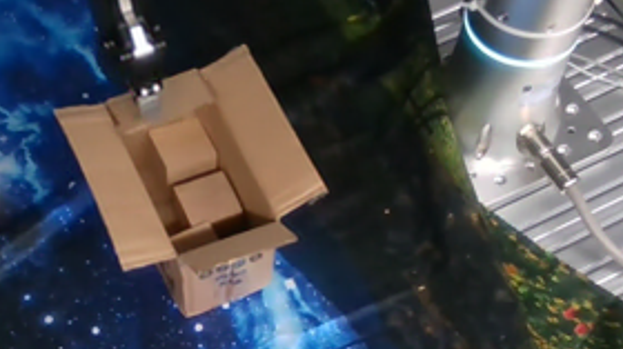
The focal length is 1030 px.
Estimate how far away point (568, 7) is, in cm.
100.3
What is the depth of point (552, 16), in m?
1.010
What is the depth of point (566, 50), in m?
1.072
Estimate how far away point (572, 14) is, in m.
1.016
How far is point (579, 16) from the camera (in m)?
1.027
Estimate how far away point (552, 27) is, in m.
1.025
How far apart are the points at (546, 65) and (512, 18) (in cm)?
8.0
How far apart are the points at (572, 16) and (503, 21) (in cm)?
6.7
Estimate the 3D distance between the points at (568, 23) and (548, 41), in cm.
2.6
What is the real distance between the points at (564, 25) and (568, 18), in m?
0.009
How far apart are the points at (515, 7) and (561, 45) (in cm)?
8.0
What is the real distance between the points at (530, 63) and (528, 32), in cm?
4.8
